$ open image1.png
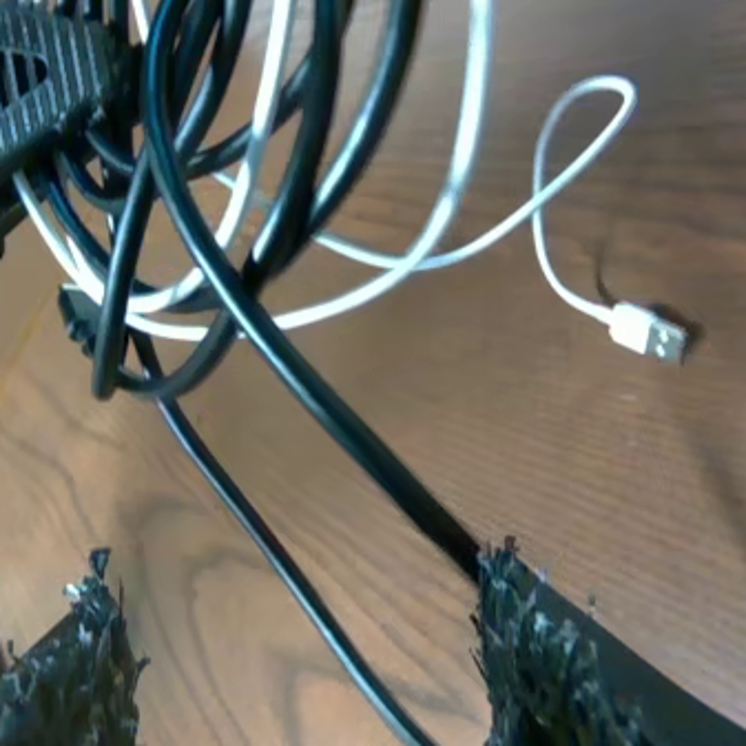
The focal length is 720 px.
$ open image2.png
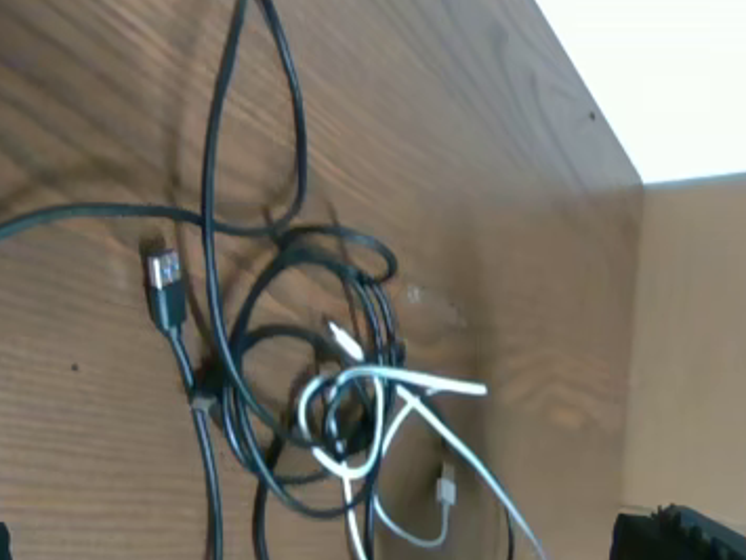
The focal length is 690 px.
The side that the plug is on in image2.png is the left.
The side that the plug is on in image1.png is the right.
